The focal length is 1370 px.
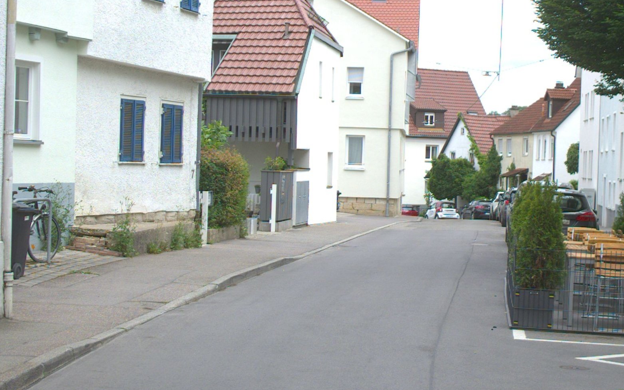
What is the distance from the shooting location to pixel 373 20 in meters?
58.7

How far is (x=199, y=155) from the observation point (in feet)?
84.8

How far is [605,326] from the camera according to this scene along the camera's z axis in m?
15.1

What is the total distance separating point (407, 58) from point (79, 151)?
3842 cm

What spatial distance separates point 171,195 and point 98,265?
5461 millimetres

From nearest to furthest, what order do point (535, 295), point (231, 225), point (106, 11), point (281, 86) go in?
point (535, 295)
point (106, 11)
point (231, 225)
point (281, 86)

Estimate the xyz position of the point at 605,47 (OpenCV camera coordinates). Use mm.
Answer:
(4760, -2389, 22289)

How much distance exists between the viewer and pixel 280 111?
3894 centimetres

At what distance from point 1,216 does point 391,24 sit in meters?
47.2

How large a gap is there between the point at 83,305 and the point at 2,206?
111 inches

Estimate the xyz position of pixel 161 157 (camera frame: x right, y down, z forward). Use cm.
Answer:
(-268, -66, 2429)

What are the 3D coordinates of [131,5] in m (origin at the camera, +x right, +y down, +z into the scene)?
(-2.96, -3.09, 22.41)

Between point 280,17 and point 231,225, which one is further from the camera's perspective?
point 280,17

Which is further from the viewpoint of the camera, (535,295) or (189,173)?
(189,173)

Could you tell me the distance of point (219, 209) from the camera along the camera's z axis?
92.8ft

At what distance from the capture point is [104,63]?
73.0ft

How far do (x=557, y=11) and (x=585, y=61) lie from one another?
1115mm

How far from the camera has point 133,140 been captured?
23.3 m

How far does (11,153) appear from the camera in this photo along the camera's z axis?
41.8 feet

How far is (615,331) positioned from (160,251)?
386 inches

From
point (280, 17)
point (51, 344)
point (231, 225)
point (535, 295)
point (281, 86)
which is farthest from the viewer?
point (280, 17)

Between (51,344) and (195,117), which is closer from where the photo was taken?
(51,344)

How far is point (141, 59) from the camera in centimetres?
2291
